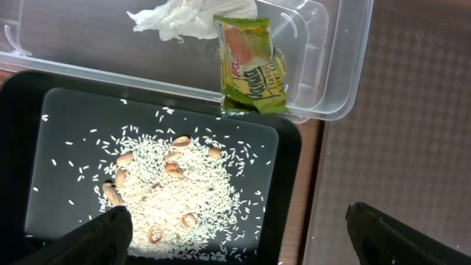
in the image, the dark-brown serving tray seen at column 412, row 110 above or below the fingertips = above
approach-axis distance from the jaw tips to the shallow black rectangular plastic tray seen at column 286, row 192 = 13.4 cm
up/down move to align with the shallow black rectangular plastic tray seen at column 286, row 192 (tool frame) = 10.0 cm down
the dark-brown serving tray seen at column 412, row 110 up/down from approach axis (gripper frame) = 3.9 cm down
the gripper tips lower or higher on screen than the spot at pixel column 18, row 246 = higher
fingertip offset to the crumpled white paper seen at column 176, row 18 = 5.3 cm to the left, 7.1 cm up, 16.4 cm forward
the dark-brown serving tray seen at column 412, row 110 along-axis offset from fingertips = 22.3 cm
